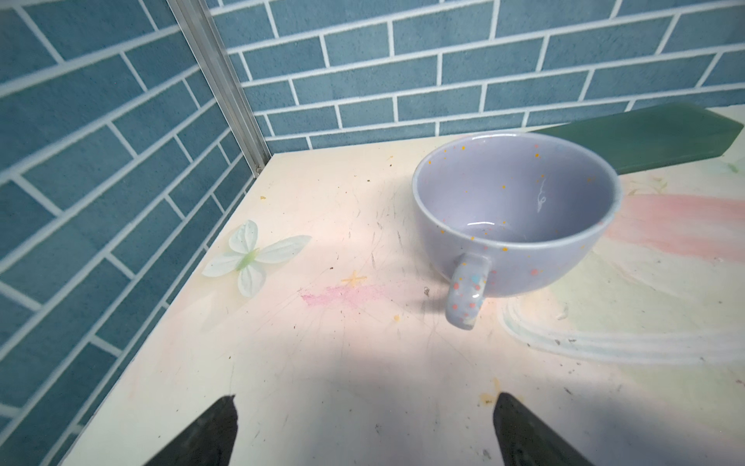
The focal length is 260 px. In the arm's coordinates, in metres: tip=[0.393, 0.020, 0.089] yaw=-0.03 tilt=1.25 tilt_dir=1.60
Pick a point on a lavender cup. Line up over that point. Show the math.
Lavender cup: at (518, 196)
Spot straight below the gripper: (382, 449)
Gap right in the image ≈ 0.127 m
Gap up in the image ≈ 0.152 m
Image right, in the arm's axes = (cos(yaw), sin(yaw)) = (cos(-0.03), sin(-0.03)) = (1.000, -0.030)
Image up, in the arm's axes = (-sin(yaw), cos(yaw)) = (0.030, 1.000)
Move = gap right * image right + gap up * image up = 0.127 * (1.000, -0.030) + 0.152 * (0.030, 1.000) = (0.132, 0.148) m
New position = tip + move = (0.393, 0.020) + (0.132, 0.148) = (0.525, 0.168) m
Distance to move = sqrt(0.132^2 + 0.148^2) = 0.198 m
Lined up before moving (within 0.02 m)? 0.198 >= 0.02, so no
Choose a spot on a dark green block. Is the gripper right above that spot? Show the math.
Dark green block: at (666, 134)
Spot straight below the gripper: (382, 449)
Gap right in the image ≈ 0.297 m
Gap up in the image ≈ 0.227 m
Image right, in the arm's axes = (cos(yaw), sin(yaw)) = (cos(-0.03), sin(-0.03)) = (1.000, -0.030)
Image up, in the arm's axes = (-sin(yaw), cos(yaw)) = (0.030, 1.000)
Move = gap right * image right + gap up * image up = 0.297 * (1.000, -0.030) + 0.227 * (0.030, 1.000) = (0.304, 0.218) m
New position = tip + move = (0.393, 0.020) + (0.304, 0.218) = (0.697, 0.238) m
Distance to move = sqrt(0.304^2 + 0.218^2) = 0.374 m
Lined up (within 0.02 m)? 0.374 >= 0.02, so no
